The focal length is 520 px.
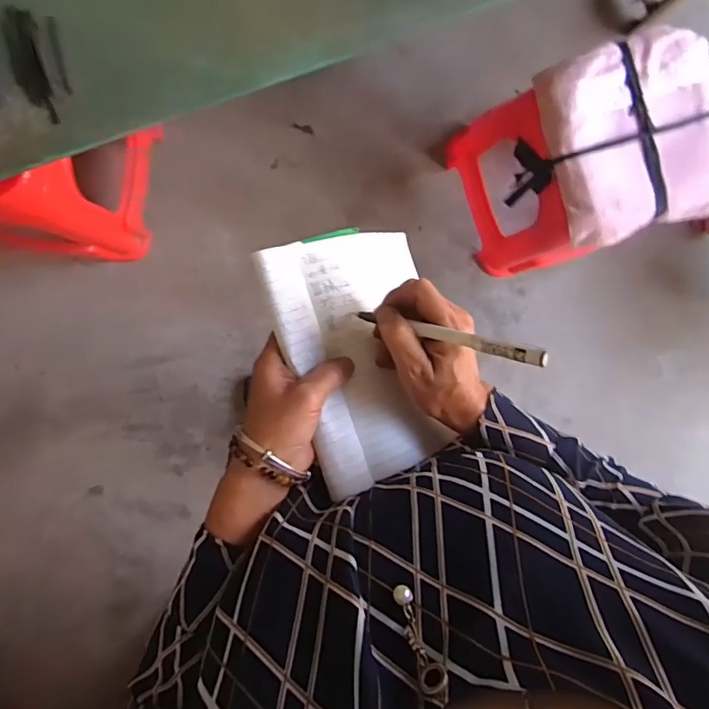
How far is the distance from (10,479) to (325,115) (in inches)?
57.04

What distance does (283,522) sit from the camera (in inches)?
13.95

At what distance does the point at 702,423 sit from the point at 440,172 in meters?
1.119

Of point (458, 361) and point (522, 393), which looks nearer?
point (458, 361)

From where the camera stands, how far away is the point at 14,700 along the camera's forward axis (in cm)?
157.0

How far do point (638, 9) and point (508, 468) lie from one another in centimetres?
152.8

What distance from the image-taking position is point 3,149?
678mm

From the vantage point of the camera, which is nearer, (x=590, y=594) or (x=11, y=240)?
(x=590, y=594)

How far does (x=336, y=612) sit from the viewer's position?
279 millimetres

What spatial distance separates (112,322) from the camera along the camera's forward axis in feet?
4.896

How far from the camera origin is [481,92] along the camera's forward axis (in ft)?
4.593

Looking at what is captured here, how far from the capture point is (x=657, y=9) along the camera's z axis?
1.331m

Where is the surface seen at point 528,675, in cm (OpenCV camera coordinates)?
(7.7, 14.2, 22.9)

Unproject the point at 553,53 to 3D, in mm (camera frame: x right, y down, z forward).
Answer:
(514, -779, 1338)

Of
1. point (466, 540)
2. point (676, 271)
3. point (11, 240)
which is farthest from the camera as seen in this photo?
point (676, 271)

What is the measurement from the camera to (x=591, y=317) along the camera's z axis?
1406 millimetres

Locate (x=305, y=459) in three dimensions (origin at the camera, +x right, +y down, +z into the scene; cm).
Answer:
(-3.6, 7.7, 38.1)

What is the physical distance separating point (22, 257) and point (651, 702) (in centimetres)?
160.4

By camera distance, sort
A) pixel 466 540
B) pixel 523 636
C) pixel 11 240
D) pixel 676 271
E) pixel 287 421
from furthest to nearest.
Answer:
1. pixel 676 271
2. pixel 11 240
3. pixel 287 421
4. pixel 466 540
5. pixel 523 636

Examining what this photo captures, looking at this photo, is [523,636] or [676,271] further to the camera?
[676,271]

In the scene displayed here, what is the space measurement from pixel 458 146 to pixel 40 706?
199.5cm

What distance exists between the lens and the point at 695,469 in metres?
1.636

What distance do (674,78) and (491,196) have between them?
0.411 m
